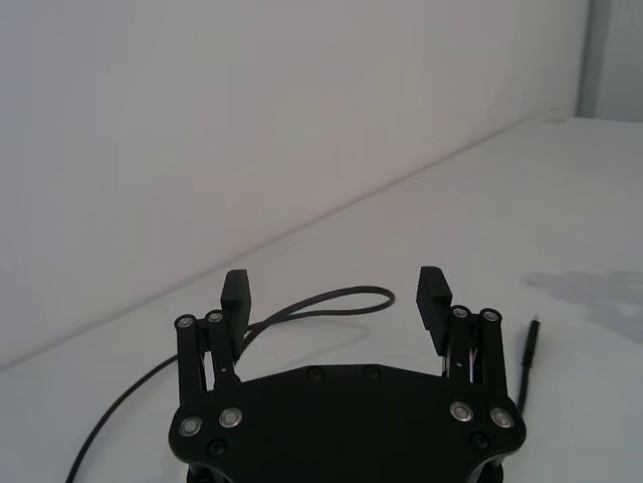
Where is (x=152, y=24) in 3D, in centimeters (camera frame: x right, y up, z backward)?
(-15.6, 20.2, -36.2)

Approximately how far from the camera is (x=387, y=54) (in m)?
0.523

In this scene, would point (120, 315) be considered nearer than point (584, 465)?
No

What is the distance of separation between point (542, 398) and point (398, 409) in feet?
0.649

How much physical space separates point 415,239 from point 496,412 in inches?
13.77

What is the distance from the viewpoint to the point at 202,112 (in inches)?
16.33

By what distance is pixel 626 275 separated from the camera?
1.029 feet

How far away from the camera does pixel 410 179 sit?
591mm

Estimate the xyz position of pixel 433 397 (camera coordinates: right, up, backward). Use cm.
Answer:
(3.0, -4.1, -10.4)

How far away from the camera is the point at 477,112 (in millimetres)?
644

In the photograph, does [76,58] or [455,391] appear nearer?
[455,391]

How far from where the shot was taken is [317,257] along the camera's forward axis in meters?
0.467

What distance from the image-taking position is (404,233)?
0.458 metres

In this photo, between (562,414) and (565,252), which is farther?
(565,252)

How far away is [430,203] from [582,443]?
328mm

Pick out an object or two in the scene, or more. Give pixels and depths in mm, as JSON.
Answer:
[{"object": "plug", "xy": [529, 339], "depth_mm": 285}]

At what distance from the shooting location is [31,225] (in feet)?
1.189

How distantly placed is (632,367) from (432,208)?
28.0cm
